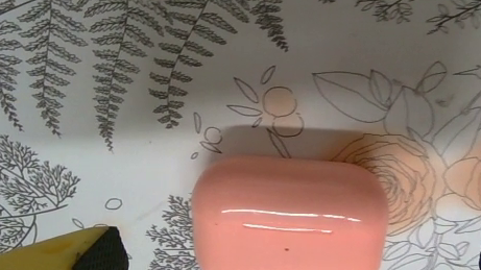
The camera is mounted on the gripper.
The lateral shift required before the jaws line up with the closed salmon-pink charging case at pixel (288, 226) is 4 mm to the left.
Looking down the gripper's axis, the fingertips are behind the closed salmon-pink charging case at pixel (288, 226) by 19 mm.
